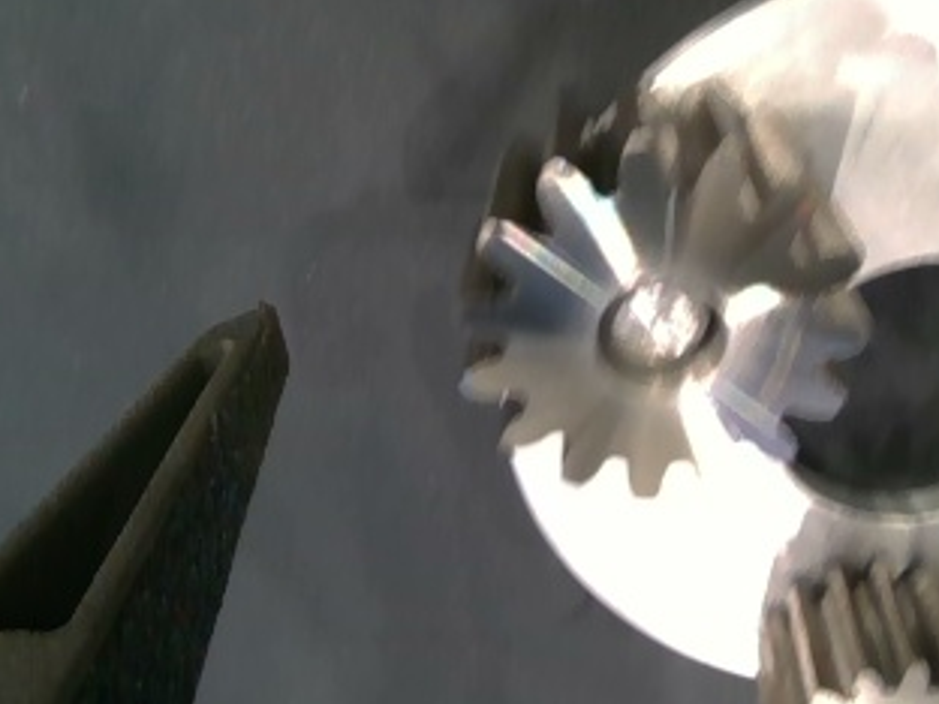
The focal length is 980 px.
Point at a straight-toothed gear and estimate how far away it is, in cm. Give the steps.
Location: (672, 302)
Edge pixels: (506, 399), (832, 217)
Apparent size = √((832 - 506)² + (399 - 217)²) = 373 px
Physical size ≈ 4.5 cm
Distance = focal length · physical size / apparent size = 980 · 4.5 / 373 = 11.8 cm
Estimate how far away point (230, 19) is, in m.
0.138
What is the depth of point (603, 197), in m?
0.115
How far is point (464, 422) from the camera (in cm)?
17.2
